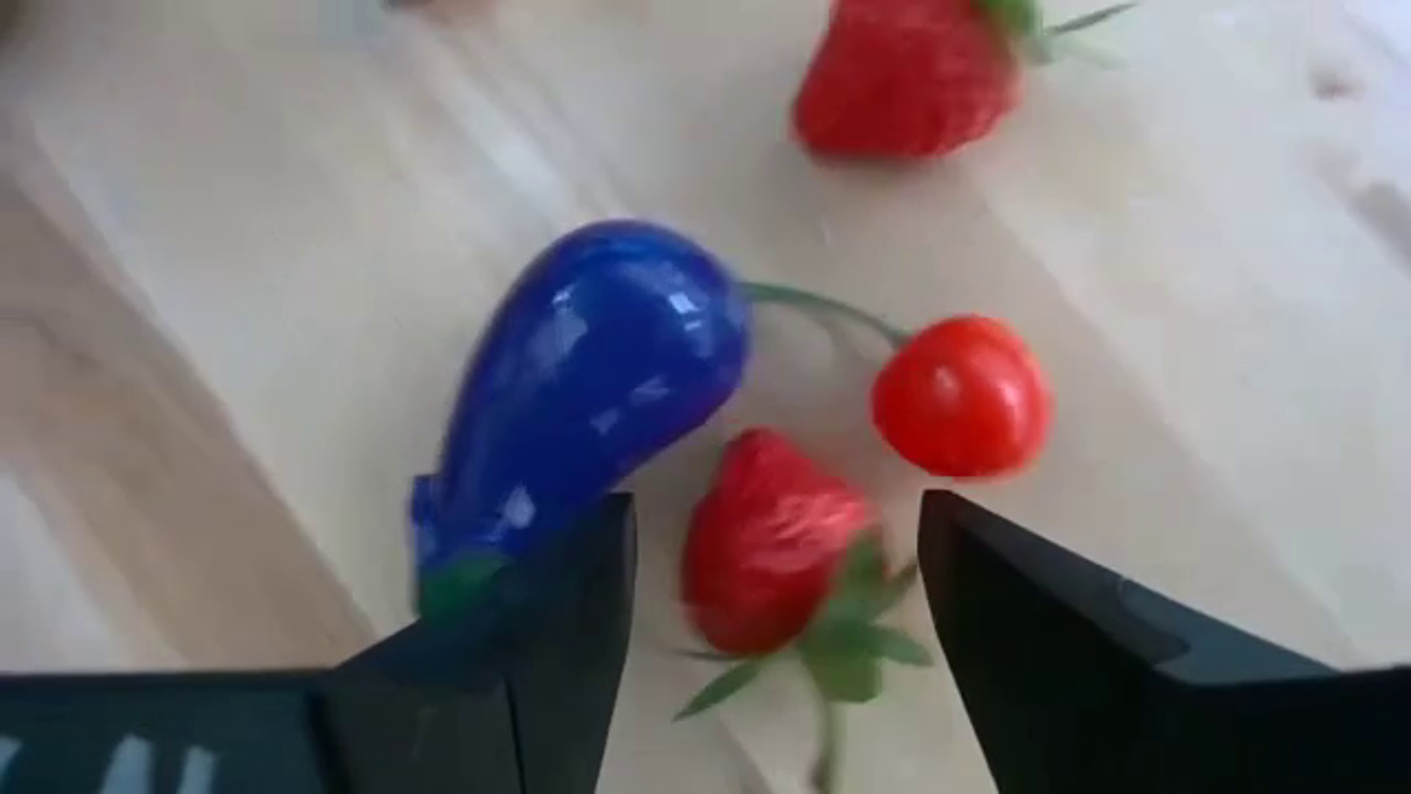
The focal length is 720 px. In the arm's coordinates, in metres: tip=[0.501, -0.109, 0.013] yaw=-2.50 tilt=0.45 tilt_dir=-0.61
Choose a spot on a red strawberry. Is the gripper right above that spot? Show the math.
Red strawberry: pixel (781, 517)
Going straight down, the gripper lands at: (786, 522)
Offset right in the image ≈ -0.001 m
Offset up in the image ≈ 0.001 m
Image right, in the arm's axes = (cos(yaw), sin(yaw)) = (cos(-2.50), sin(-2.50)) = (-0.801, -0.598)
Image up, in the arm's axes = (-sin(yaw), cos(yaw)) = (0.598, -0.801)
Move = offset right × image right + offset up × image up = -0.001 × (-0.801, -0.598) + 0.001 × (0.598, -0.801) = (0.001, 0.000) m
Goal = tip + move = (0.501, -0.109) + (0.001, 0.000) = (0.502, -0.109) m
Length of the move = √(0.001² + 0.000²) = 0.001 m
Lined up (within 0.02 m)? 0.001 < 0.02, so yes
